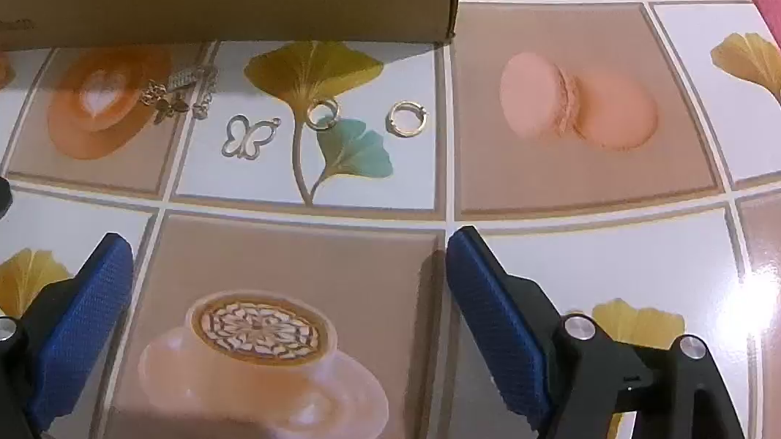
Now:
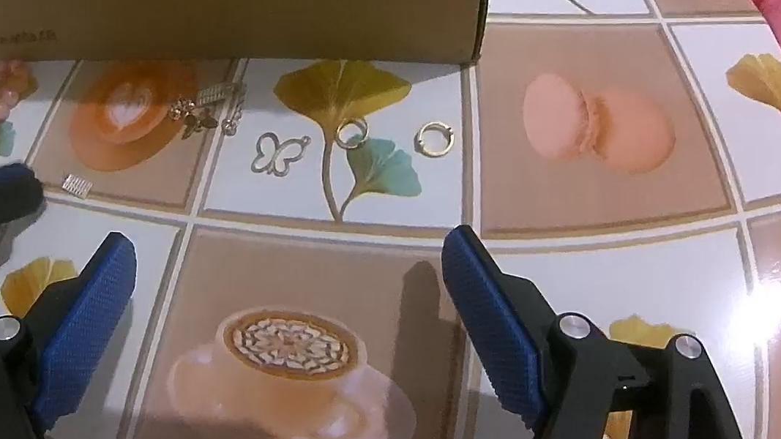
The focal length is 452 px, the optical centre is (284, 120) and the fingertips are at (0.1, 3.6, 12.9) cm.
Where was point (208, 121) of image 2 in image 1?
[179, 105]
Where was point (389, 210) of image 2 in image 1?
[361, 191]
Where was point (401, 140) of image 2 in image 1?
[372, 120]
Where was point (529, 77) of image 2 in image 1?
[506, 56]
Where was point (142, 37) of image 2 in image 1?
[115, 23]
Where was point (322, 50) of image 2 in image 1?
[294, 31]
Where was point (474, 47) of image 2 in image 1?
[448, 26]
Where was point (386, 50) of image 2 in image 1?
[358, 31]
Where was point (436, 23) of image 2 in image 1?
[408, 2]
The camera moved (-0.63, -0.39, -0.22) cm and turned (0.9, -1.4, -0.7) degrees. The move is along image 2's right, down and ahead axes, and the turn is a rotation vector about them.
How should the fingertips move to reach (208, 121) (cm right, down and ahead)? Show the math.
Match in image 1: (179, 105)
Lens distortion: small
Without the rotation = (179, 105) rotated by (-0.9, 1.4, 0.7) degrees = (191, 111)
Disparity in x = 191 - 208 = -17 px
Pixels from centre = 191 - 284 = -93 px
Depth = (focal length * move right - pixels from centre * move ahead) / disparity = (452 * (-0.63) - (-93) * (-0.22)) / (-17) = (-284.76 - 20.46) / (-17) = -305.22 / (-17) = 18.0 cm
Right of the camera = (x - centre x) * depth / focal length = (208 - 284) * 18.0 / 452 = -3.0 cm
Down from the camera = (y - centre y) * depth / focal length = (121 - 120) * 18.0 / 452 = 0.0 cm
Offset = (right, down, depth) - fingertips = (-3.0, 0.0, 18.0) - (0.1, 3.6, 12.9) = (-3.1, -3.6, 5.1) cm
Is that point where the fingertips would close? no
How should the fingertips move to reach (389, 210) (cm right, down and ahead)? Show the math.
Match in image 1: (361, 191)
Lens distortion: too large to triangulate
Depth ≈ 13.8 cm
Right of the camera = (x - centre x) * depth / focal length = (389 - 284) * 13.8 / 452 = 3.2 cm
Down from the camera = (y - centre y) * depth / focal length = (210 - 120) * 13.8 / 452 = 2.7 cm
Offset = (right, down, depth) - fingertips = (3.2, 2.7, 13.8) - (0.1, 3.6, 12.9) = (3.1, -0.9, 0.9) cm
Is that point where the fingertips would close? maybe
